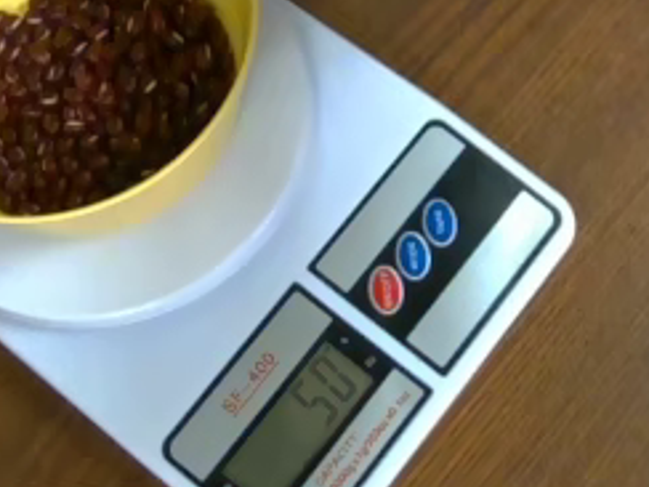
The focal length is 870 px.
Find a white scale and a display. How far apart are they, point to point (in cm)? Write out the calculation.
White scale: at (264, 331), depth ≈ 27.4 cm
Display: at (307, 419), depth ≈ 27.0 cm
Difference across the image ≈ 3.0 cm
Depth difference = 27.4 − 27.0 = 0.4 cm
Distance = √(difference across the image² + depth difference²) = √(3.0² + 0.4²) = 3.0 cm
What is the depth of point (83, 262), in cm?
26.6
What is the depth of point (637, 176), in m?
0.31
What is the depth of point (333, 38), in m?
0.30
